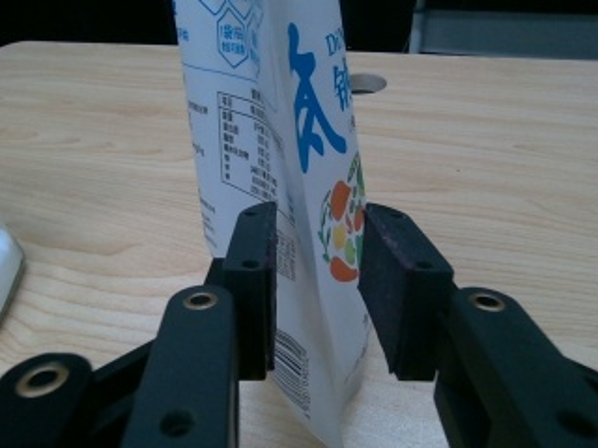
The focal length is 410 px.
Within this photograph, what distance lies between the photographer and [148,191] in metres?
0.273

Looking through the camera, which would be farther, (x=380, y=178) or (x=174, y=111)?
(x=174, y=111)

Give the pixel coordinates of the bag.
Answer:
(294, 140)

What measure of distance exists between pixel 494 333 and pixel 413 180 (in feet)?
0.683

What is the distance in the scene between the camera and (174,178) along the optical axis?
0.284m

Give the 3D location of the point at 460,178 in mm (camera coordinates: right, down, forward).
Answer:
(102, -29, 260)

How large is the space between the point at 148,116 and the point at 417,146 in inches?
9.27

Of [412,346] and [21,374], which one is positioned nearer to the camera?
[21,374]

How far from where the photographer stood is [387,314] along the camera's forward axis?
84 millimetres

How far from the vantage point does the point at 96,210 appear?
262 mm

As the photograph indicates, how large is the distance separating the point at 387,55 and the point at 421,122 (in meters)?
0.153

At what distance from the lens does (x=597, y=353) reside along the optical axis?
0.165 m

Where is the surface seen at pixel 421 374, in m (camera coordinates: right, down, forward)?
(0.024, 0.030, 0.081)

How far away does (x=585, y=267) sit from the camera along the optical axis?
0.198 m

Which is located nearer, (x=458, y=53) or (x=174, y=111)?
(x=174, y=111)

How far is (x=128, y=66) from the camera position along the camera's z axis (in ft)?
1.547

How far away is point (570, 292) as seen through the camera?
7.42 inches

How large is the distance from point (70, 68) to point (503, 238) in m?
0.511
